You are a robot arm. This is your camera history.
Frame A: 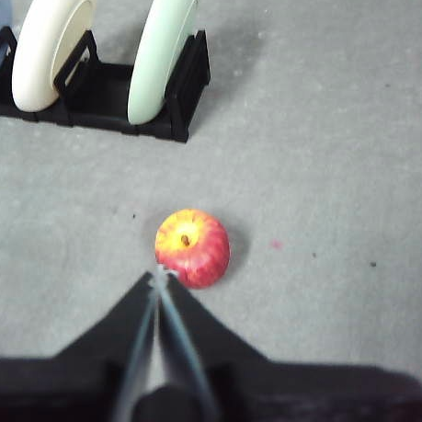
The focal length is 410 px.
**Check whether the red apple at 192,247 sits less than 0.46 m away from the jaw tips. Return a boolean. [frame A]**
true

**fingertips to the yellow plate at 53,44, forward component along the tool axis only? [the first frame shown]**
around 0.364 m

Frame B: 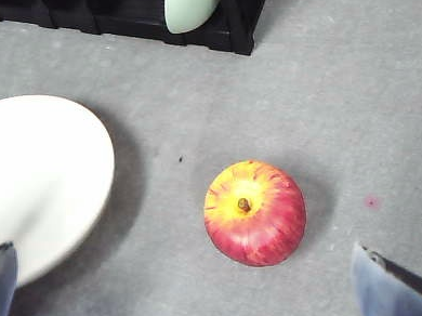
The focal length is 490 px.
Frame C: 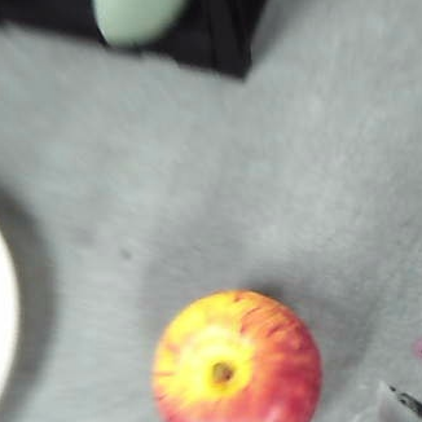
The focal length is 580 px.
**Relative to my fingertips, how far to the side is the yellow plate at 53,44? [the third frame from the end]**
0.117 m left

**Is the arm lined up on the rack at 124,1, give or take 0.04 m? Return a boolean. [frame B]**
false

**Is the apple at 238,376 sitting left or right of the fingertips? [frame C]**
right

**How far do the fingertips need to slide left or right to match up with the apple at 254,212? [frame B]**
0.040 m right

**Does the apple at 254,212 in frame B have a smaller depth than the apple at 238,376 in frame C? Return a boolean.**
false

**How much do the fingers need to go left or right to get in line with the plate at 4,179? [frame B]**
0.180 m left

